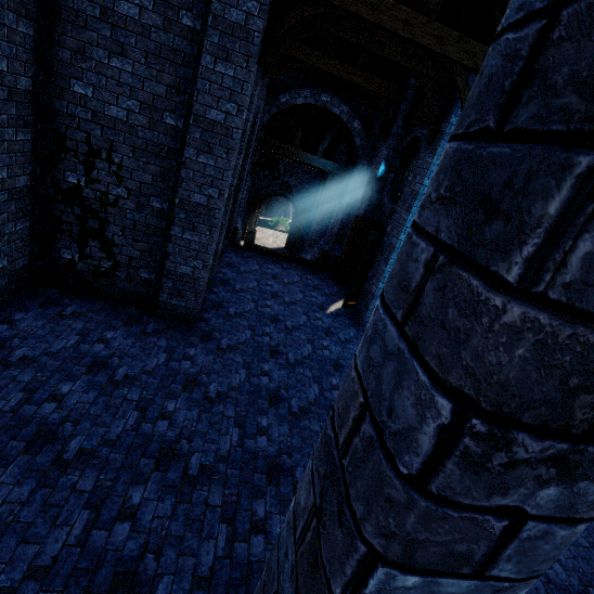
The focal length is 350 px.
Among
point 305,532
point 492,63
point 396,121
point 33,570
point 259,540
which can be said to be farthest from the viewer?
point 396,121

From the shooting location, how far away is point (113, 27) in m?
5.72

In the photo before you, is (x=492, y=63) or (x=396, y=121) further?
(x=396, y=121)

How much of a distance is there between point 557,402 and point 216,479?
196 inches

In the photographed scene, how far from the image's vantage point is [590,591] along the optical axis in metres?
4.77

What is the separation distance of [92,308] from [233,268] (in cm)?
480

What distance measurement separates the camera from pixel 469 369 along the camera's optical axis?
21.7 inches

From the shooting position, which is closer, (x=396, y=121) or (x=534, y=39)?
(x=534, y=39)

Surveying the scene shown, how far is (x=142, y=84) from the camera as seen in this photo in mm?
6067

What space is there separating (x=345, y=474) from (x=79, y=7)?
7740 millimetres

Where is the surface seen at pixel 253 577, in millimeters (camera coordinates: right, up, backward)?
(-462, -3026, -3832)

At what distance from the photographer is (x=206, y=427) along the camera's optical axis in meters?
5.43

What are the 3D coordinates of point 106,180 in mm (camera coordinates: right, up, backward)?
(-3557, 2199, -6701)

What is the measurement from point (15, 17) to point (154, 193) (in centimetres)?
292

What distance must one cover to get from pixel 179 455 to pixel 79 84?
625 cm

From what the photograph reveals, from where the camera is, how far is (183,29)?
5764mm

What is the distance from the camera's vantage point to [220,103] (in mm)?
5985

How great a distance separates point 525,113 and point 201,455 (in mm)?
5377

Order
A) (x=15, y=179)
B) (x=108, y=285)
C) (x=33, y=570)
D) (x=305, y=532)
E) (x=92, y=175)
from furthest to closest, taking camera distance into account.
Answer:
(x=108, y=285) > (x=92, y=175) > (x=15, y=179) > (x=33, y=570) > (x=305, y=532)

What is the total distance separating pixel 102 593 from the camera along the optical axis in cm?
339

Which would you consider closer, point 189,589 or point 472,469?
point 472,469

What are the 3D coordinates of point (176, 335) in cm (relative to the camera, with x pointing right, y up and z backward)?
(-246, -79, -730)

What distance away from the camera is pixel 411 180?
9211mm
